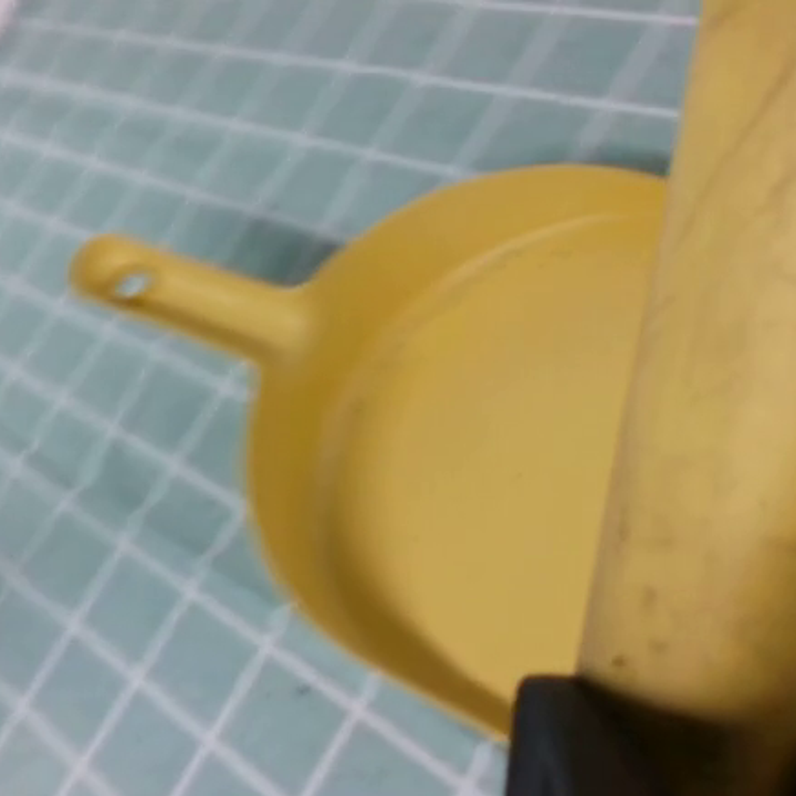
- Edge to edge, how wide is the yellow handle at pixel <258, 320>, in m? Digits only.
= 0.027
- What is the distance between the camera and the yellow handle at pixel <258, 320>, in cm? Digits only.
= 43.2
